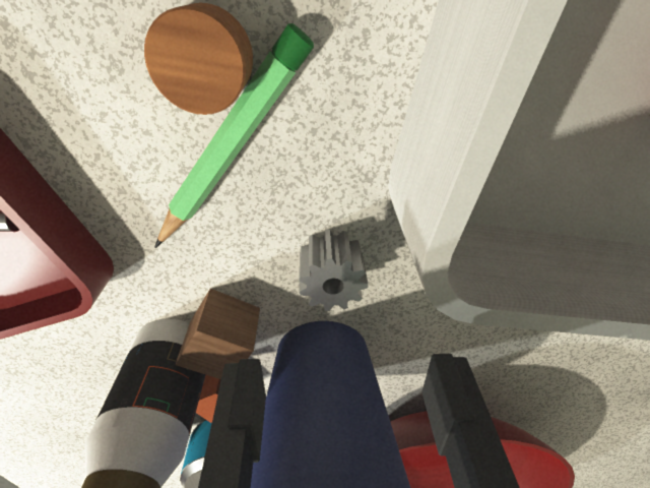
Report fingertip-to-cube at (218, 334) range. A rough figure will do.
About 0.07 metres
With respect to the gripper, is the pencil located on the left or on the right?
Left
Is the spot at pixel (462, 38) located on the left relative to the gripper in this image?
No
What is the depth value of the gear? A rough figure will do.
About 0.16 metres
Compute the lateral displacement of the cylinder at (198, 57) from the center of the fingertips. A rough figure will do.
Left: 0.04 metres
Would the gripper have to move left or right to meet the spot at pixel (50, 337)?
Left
